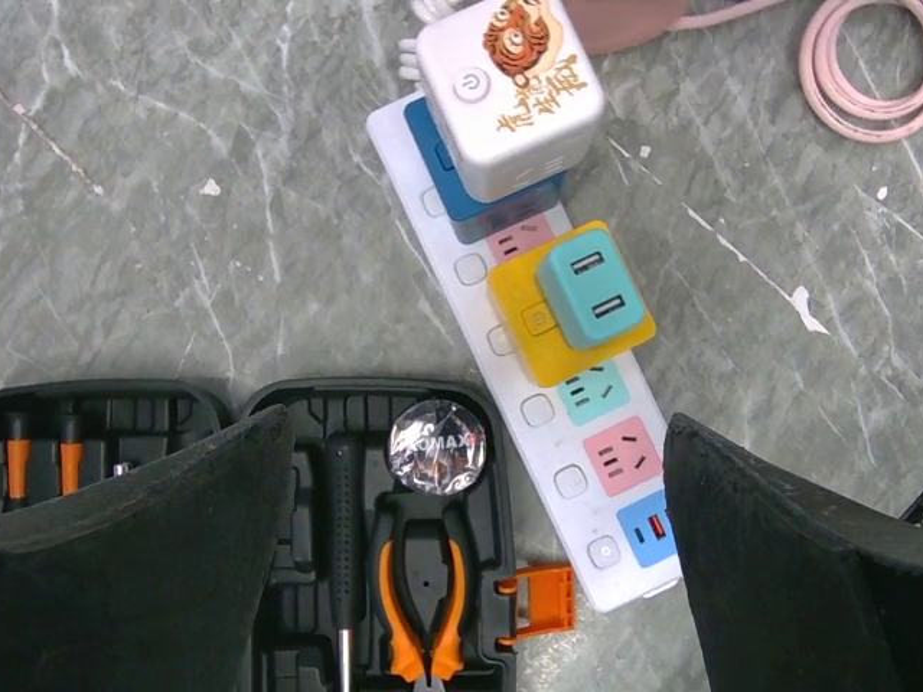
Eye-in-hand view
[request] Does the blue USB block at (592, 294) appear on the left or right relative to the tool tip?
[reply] Right, no doubt.
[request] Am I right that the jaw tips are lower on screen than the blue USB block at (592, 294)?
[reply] Yes.
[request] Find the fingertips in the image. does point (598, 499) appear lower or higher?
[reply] In the image, point (598, 499) appears lower than the fingertips.
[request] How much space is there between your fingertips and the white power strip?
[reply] I estimate 195 millimeters.
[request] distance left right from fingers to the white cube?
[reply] 8 millimeters to the right, approximately.
